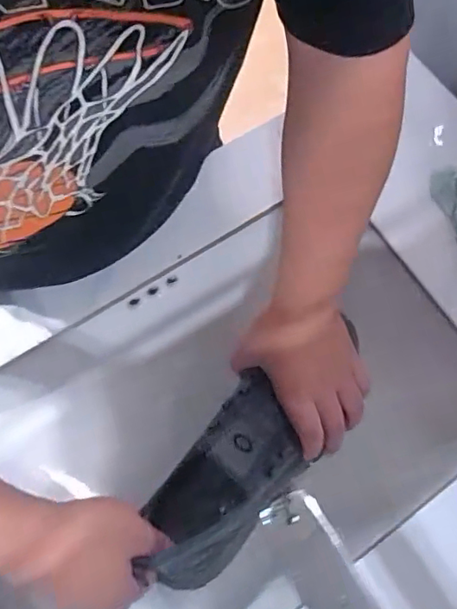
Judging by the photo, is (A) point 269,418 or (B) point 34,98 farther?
(A) point 269,418

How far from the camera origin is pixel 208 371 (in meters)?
0.590

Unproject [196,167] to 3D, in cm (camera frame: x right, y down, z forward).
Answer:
(-2.4, -11.0, 41.0)

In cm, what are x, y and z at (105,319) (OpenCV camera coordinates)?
(-11.7, 1.2, 54.1)

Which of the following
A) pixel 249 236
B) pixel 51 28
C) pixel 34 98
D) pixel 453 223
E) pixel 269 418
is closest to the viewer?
pixel 51 28

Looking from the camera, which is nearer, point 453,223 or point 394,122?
point 394,122

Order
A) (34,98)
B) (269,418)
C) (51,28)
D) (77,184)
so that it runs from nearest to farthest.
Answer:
(51,28) < (34,98) < (77,184) < (269,418)

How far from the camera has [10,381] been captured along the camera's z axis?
55.4cm

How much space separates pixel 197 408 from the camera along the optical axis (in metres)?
0.584

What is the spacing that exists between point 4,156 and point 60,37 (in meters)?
0.069

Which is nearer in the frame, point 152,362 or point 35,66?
point 35,66

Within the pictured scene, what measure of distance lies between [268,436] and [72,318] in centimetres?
20.8

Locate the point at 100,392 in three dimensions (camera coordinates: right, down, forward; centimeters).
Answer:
(-12.9, 8.8, 58.2)

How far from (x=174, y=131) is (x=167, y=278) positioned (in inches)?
10.08

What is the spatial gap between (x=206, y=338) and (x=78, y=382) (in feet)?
0.451

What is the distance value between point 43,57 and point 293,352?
0.292 meters

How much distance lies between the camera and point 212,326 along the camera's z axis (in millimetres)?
599

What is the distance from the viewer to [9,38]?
23.0cm

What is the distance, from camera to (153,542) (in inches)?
16.49

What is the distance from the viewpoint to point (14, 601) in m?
0.456

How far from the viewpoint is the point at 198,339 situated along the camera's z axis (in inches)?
23.42

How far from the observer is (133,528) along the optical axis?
40.3 centimetres

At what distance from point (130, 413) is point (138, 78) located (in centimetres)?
39.4
